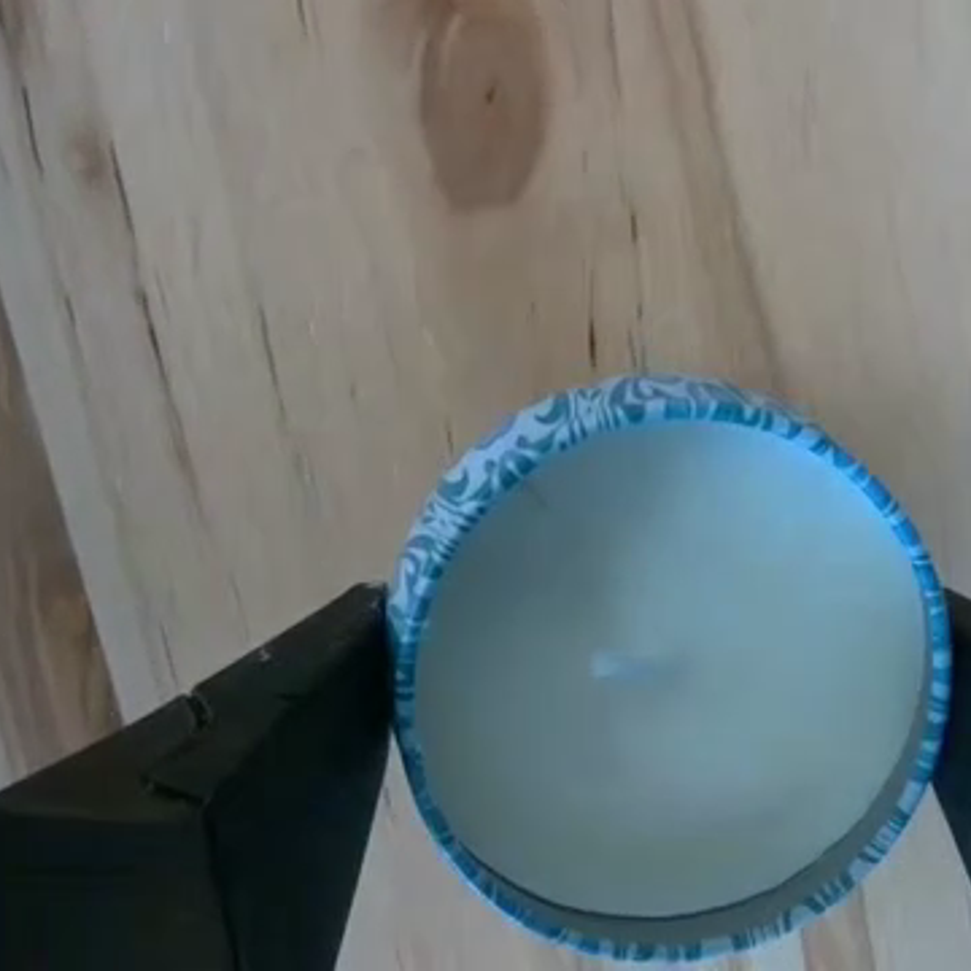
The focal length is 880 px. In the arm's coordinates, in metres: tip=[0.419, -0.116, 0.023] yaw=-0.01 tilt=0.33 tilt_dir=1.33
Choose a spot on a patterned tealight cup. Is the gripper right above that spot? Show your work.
Patterned tealight cup: at (670, 624)
Going straight down, the gripper lands at: (652, 645)
Gap right in the image ≈ 0.000 m
Gap up in the image ≈ 0.005 m
Image right, in the arm's axes = (cos(yaw), sin(yaw)) = (cos(-0.01), sin(-0.01)) = (1.000, -0.010)
Image up, in the arm's axes = (-sin(yaw), cos(yaw)) = (0.010, 1.000)
Move = gap right × image right + gap up × image up = 0.000 × (1.000, -0.010) + 0.005 × (0.010, 1.000) = (0.000, 0.005) m
New position = tip + move = (0.419, -0.116) + (0.000, 0.005) = (0.419, -0.111) m
Length of the move = √(0.000² + 0.005²) = 0.005 m
Lined up (within 0.02 m)? 0.005 < 0.02, so yes
